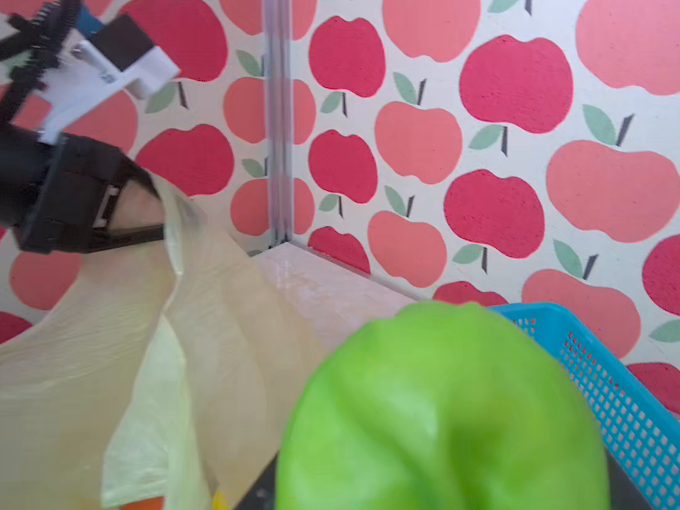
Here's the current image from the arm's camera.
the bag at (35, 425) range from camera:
33 cm
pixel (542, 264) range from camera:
63 cm
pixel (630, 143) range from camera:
49 cm
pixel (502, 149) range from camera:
62 cm
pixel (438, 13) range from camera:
62 cm
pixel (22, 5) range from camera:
60 cm
